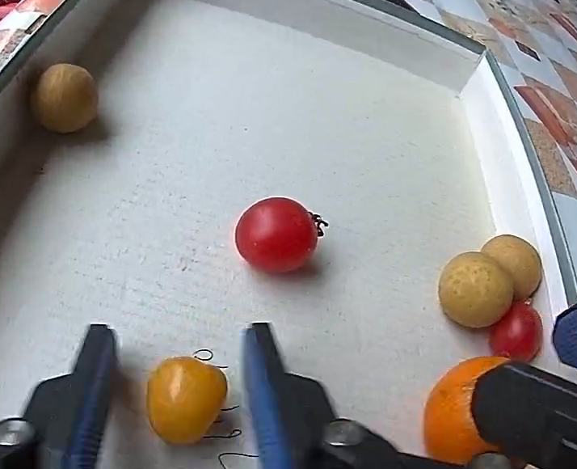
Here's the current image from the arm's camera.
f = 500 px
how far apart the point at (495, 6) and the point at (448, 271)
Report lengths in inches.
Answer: 15.7
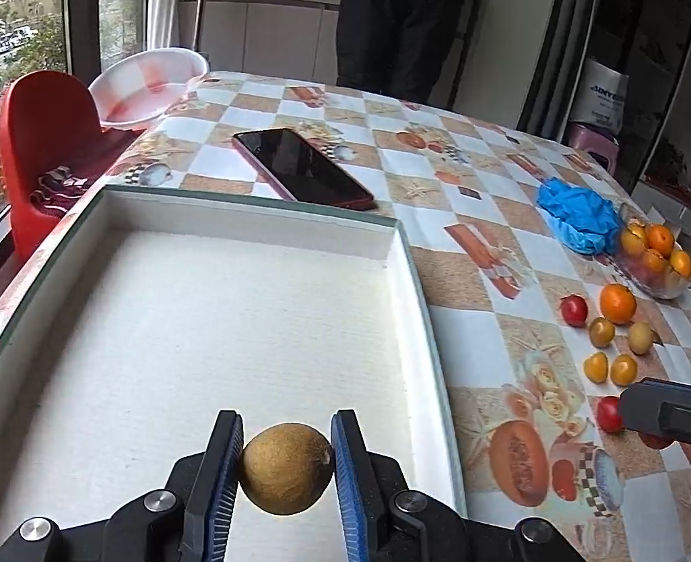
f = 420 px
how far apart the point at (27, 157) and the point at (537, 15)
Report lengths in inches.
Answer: 67.8
